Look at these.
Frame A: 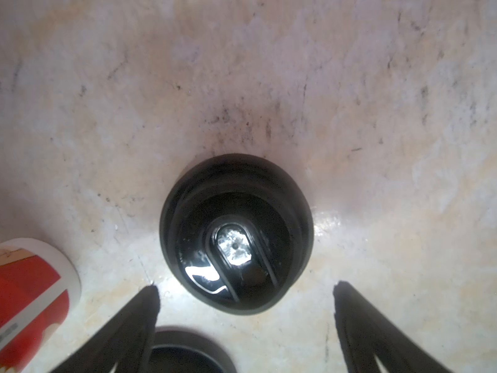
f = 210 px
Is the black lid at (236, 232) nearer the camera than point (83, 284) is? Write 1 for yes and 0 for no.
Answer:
1
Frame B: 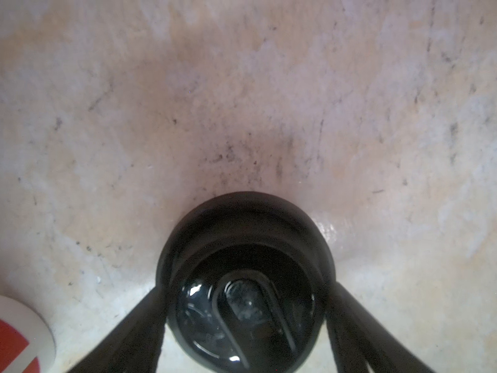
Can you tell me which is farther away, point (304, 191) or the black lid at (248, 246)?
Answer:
point (304, 191)
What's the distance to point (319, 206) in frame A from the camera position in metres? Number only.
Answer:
0.127
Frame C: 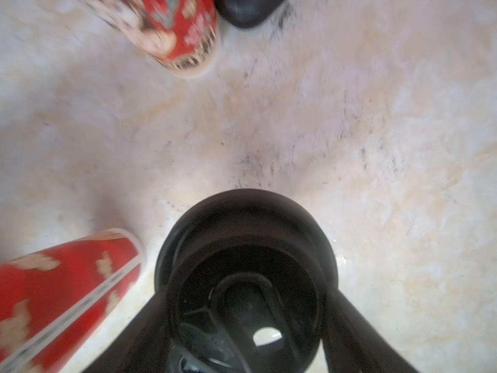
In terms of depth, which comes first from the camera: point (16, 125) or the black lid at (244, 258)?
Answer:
black lid at (244, 258)
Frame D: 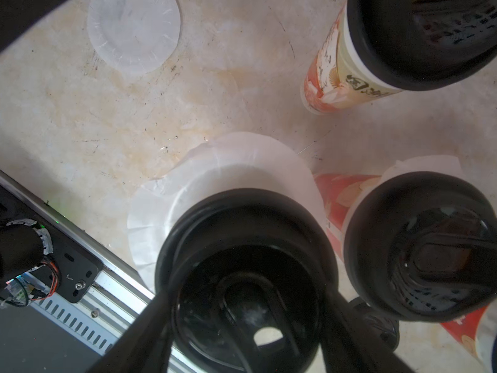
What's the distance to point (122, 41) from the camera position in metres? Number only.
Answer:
0.265
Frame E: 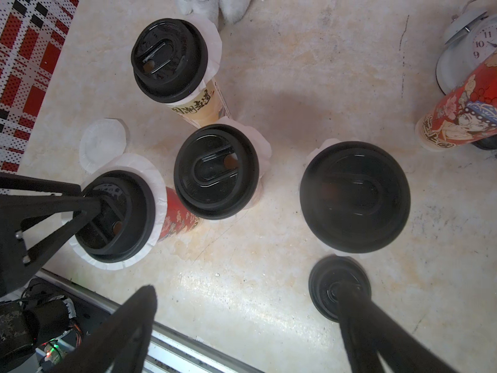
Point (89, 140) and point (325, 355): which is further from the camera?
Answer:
point (89, 140)
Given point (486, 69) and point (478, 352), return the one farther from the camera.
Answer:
point (478, 352)
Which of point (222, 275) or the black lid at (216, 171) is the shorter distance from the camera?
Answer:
black lid at (216, 171)
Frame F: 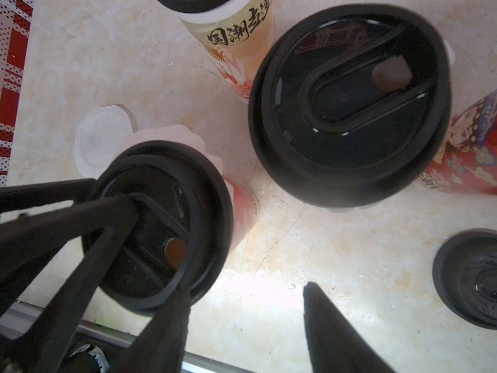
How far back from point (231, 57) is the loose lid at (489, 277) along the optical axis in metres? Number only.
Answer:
0.028
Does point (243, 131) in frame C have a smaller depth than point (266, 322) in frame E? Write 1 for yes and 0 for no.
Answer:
1
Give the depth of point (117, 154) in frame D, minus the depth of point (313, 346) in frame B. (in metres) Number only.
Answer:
0.194
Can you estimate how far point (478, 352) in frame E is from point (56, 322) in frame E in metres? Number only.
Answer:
0.652
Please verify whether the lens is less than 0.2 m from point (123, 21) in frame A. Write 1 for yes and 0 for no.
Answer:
1
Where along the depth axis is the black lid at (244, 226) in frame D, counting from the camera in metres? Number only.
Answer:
0.086
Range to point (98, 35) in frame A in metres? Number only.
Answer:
0.104
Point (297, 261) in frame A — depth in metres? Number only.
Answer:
0.115
